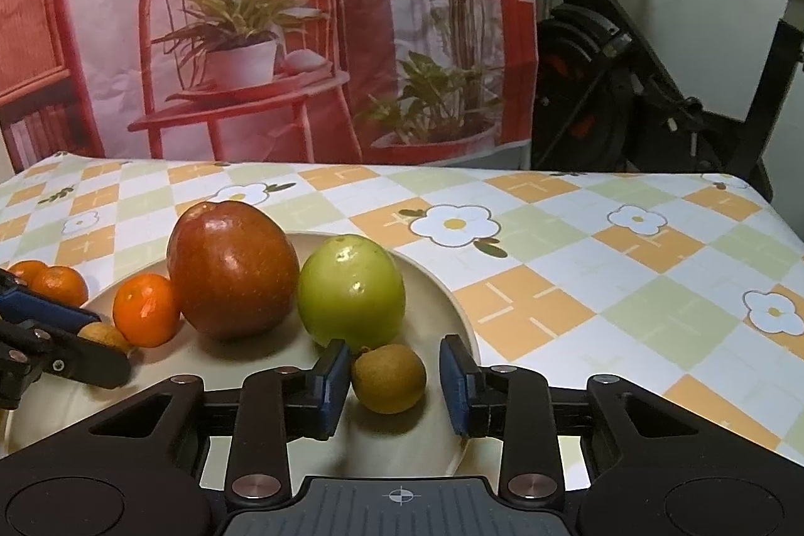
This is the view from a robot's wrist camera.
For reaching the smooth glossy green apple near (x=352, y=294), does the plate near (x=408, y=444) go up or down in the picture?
up
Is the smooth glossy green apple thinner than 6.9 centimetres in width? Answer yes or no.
yes
